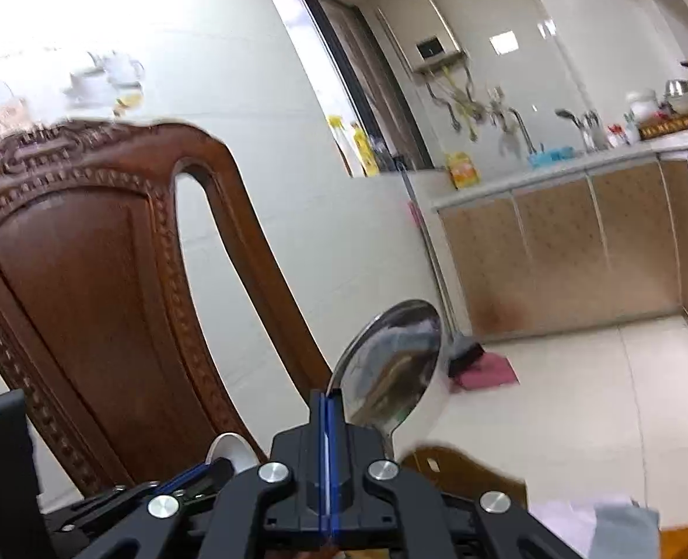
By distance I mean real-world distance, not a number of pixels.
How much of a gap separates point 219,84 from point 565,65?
1.899 m

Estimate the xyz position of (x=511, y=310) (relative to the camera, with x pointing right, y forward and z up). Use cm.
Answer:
(85.3, 168.8, -14.5)

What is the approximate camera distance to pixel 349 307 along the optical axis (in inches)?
41.09

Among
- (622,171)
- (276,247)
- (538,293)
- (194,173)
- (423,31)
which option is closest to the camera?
(194,173)

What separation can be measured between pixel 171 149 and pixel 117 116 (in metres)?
0.399

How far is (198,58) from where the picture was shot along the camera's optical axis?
0.782 meters

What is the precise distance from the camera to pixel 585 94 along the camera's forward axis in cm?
141.2

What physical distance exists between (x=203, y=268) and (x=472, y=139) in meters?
1.910

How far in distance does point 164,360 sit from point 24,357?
0.430 feet

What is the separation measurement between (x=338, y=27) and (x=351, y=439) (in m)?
2.267

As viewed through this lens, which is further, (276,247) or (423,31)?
(423,31)

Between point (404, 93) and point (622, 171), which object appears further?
point (404, 93)

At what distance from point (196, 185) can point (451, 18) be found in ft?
6.760

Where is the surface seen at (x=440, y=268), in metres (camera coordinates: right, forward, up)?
(0.428, 1.555, 0.052)

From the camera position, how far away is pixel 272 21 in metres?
1.084

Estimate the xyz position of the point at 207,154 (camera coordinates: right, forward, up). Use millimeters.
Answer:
(-163, 396, 154)

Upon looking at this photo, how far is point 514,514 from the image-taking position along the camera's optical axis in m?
0.058

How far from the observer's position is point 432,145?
2.187 meters

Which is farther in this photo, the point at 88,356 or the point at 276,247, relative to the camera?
the point at 276,247

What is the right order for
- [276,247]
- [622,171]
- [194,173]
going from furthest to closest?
[622,171]
[276,247]
[194,173]

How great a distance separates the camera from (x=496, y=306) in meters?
1.727

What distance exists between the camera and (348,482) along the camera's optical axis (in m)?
0.075

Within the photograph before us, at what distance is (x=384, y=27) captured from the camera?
2020 mm
